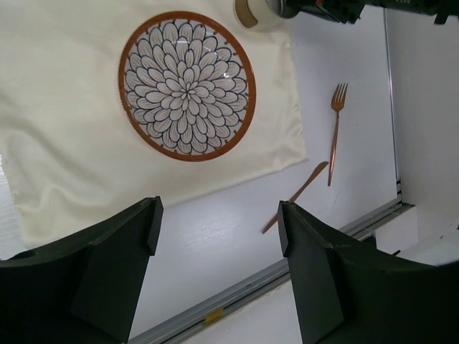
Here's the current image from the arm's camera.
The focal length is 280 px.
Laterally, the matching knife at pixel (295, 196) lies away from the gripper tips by 13.3 cm to the right.
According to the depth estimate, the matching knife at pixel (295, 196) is 55.0 cm from the camera.
